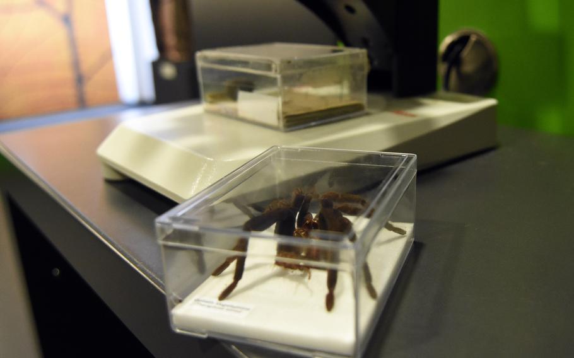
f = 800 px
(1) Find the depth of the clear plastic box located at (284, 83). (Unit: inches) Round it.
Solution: 21 in
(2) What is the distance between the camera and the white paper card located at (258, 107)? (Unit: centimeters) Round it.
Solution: 56 cm
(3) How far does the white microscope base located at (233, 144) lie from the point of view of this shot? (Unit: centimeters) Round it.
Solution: 52 cm
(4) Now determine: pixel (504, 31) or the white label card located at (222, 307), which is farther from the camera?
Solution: Pixel (504, 31)
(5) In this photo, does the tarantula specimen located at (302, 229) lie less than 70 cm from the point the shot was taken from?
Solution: Yes
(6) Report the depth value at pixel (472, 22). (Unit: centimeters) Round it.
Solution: 71 cm
